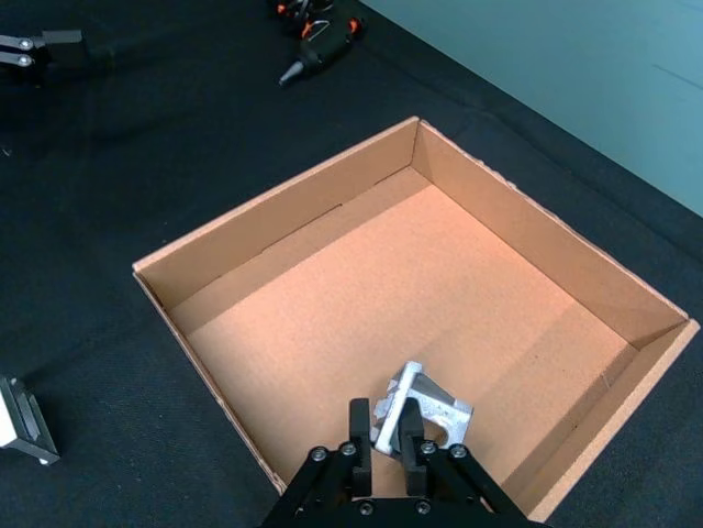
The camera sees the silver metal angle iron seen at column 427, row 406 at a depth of 15.9 centimetres.
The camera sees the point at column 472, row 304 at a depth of 25.7 centimetres.
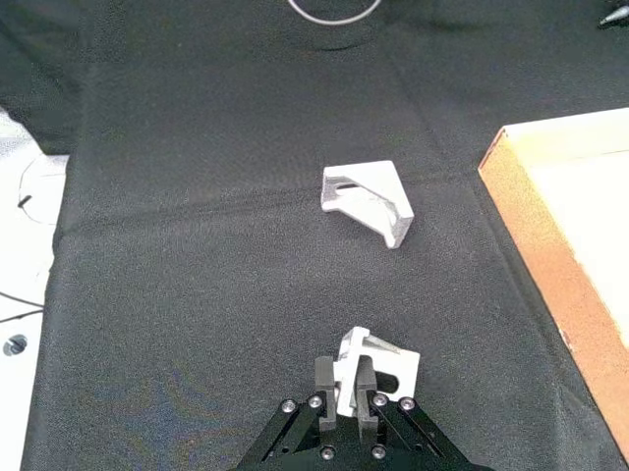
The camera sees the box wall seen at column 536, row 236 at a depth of 21.5 centimetres.
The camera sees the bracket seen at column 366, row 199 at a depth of 23.1 centimetres.
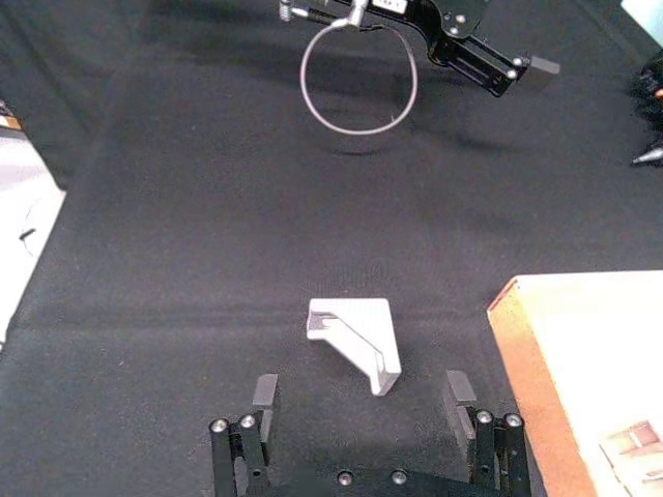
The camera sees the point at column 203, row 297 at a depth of 23.6 centimetres.
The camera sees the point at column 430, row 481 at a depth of 10.5 centimetres.
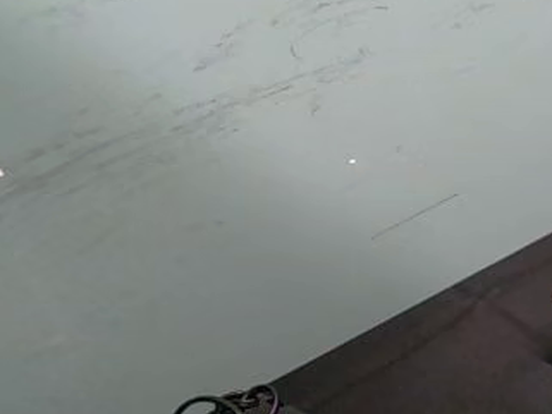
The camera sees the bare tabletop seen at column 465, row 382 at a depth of 36.8 centimetres.
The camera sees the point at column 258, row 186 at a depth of 71.4 centimetres.
